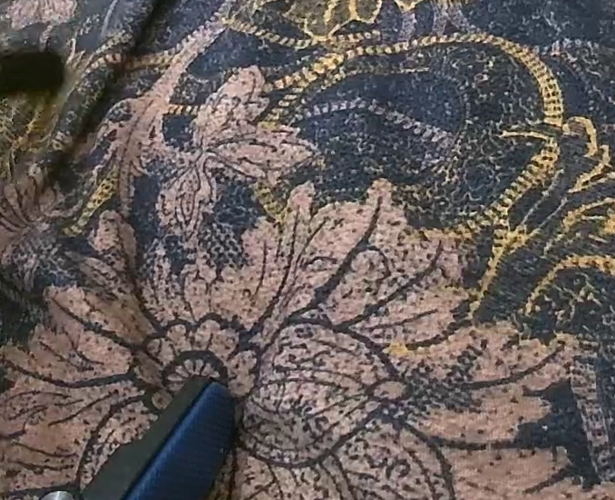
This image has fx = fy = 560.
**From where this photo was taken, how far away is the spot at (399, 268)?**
Around 11.4 centimeters

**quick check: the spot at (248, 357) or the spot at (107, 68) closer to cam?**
The spot at (248, 357)

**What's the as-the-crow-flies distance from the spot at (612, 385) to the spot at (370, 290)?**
Around 5.2 centimeters

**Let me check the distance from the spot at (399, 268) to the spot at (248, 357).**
Around 3.7 centimeters

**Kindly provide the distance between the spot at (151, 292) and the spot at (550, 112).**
Around 10.5 centimeters

